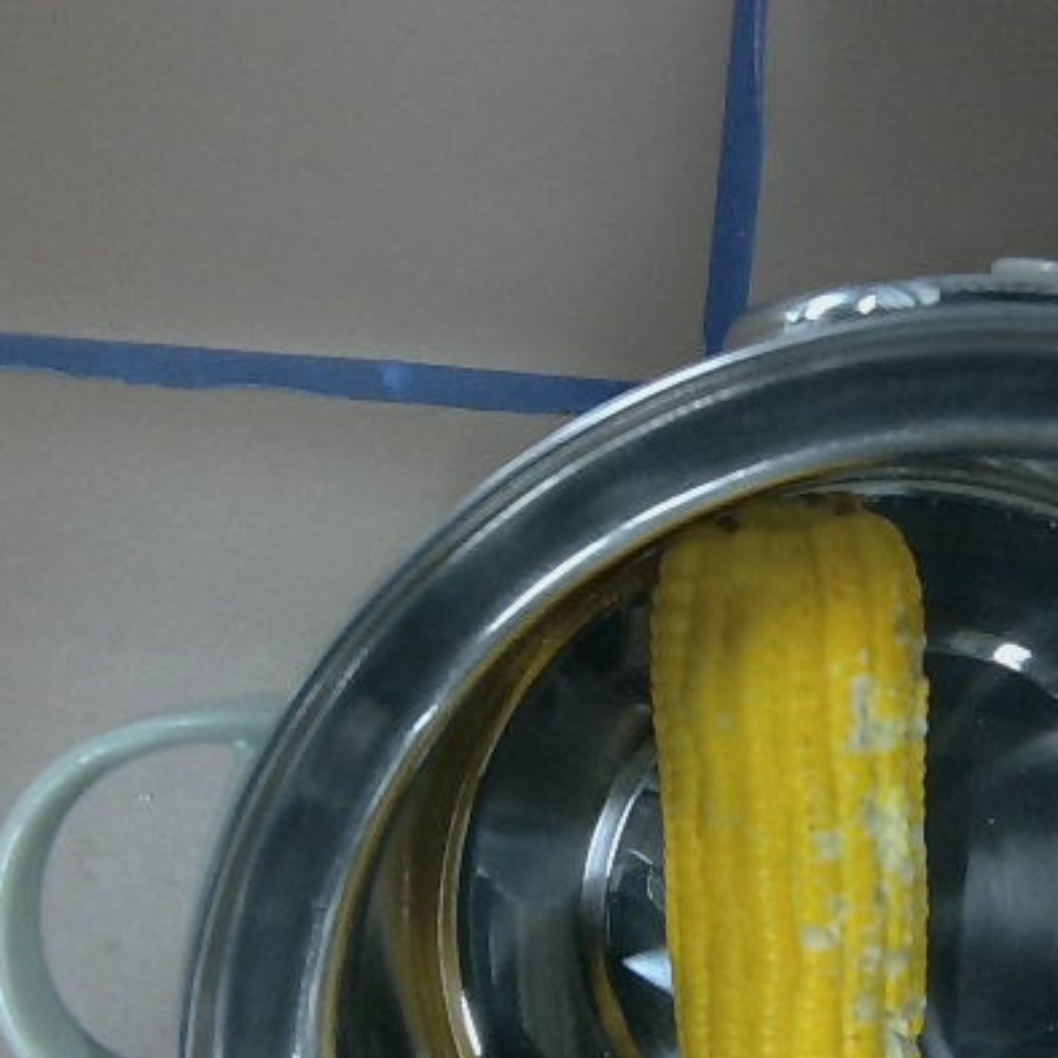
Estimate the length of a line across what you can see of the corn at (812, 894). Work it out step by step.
Real size ≈ 4.7 cm
Opposite edges: (667, 894), (925, 894)
Size in pixels = 925 - 667 = 258 px
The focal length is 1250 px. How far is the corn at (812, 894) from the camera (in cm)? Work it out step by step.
Depth = focal length * real size / size in pixels = 1250 * 4.7 / 258 = 22.8 cm
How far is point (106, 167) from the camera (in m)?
0.30
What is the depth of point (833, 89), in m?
0.29
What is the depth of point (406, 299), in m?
0.30
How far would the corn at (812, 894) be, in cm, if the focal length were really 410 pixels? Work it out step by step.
Depth = focal length * real size / size in pixels = 410 * 4.7 / 258 = 7.5 cm
